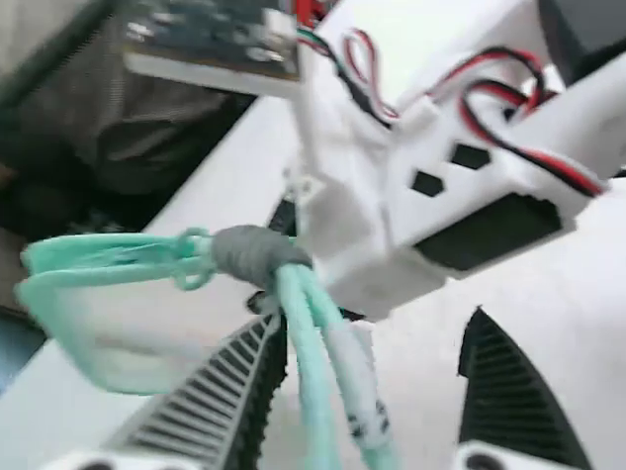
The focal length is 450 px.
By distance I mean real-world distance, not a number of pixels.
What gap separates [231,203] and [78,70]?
363 mm

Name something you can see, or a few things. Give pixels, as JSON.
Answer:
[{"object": "teal cord", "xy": [322, 374]}]

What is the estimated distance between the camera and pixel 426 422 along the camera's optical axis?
296mm

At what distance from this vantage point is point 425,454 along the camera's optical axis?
0.940 ft

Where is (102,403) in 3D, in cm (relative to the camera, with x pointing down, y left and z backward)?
(18.0, 22.5, -48.0)

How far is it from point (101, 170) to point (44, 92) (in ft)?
0.527

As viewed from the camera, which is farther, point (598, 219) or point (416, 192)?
point (598, 219)

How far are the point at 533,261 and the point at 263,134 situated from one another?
1.209ft

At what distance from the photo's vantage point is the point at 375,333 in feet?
1.146

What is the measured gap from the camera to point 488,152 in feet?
0.426

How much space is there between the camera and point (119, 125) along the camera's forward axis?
0.755 metres

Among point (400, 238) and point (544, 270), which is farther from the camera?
point (544, 270)

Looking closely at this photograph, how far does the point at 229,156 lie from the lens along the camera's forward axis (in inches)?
23.01

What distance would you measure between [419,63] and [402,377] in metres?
0.336

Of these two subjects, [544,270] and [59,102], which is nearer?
[544,270]

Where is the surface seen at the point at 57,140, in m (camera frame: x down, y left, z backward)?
(-0.150, 0.404, -0.712)

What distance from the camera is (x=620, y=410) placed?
0.245 metres

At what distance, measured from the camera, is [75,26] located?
643mm
